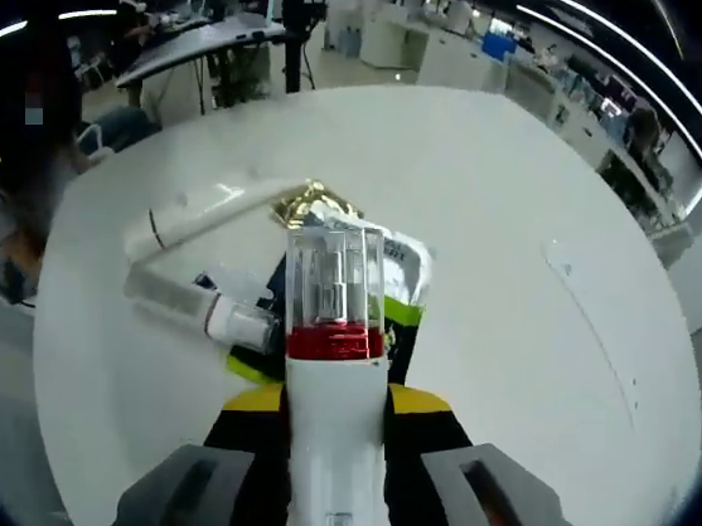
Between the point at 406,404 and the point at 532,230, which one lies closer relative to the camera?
the point at 406,404

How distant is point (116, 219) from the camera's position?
21.5 centimetres

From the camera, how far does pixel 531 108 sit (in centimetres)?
113.9

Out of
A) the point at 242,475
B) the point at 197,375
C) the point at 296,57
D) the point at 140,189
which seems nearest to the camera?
the point at 242,475

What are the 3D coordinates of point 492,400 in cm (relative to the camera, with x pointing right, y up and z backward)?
(10.9, -10.4, -16.3)

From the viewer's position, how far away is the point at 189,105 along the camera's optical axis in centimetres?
123.2

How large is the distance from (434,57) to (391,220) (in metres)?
2.721

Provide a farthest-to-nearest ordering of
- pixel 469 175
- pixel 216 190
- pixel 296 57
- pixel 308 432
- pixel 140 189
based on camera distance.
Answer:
pixel 296 57 > pixel 469 175 > pixel 140 189 > pixel 216 190 > pixel 308 432

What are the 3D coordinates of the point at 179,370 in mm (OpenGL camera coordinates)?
(-121, -76, -149)

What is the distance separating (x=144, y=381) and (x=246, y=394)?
4.97 inches

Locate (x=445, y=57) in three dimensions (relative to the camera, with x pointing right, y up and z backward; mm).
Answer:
(902, 1927, -1826)

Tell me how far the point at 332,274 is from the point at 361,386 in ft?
0.137

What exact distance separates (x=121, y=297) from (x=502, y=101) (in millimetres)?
960

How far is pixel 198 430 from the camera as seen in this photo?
0.129m

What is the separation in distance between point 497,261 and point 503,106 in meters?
0.636

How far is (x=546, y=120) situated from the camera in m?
1.086

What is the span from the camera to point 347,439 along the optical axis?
83 millimetres

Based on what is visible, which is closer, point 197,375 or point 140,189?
point 197,375

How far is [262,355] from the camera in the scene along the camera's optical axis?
164mm

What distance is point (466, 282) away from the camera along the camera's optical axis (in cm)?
21.9

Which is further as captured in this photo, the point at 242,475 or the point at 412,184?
the point at 412,184

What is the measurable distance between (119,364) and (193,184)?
0.666ft

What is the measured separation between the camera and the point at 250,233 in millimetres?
222
